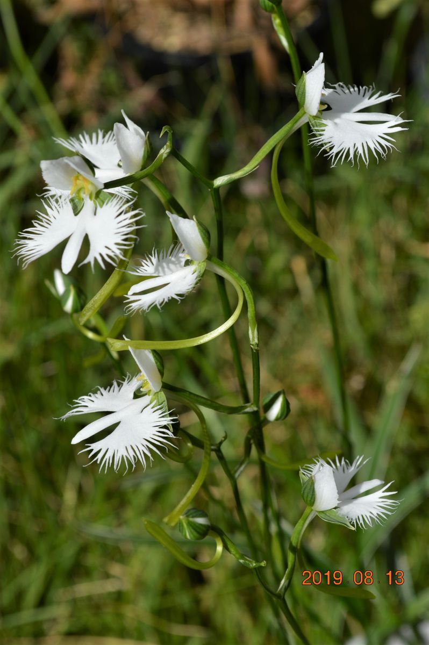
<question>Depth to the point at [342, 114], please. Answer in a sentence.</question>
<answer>It's 0.26 meters away.</answer>
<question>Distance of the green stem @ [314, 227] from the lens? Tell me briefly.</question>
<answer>0.28 meters from the camera.</answer>
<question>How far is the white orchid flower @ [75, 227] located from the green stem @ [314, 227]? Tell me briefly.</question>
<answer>approx 0.07 meters</answer>
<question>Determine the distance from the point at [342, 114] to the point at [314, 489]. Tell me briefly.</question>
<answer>Somewhere around 0.09 meters.</answer>
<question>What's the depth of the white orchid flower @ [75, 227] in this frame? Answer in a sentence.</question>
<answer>The camera is 0.25 meters from the white orchid flower @ [75, 227].</answer>
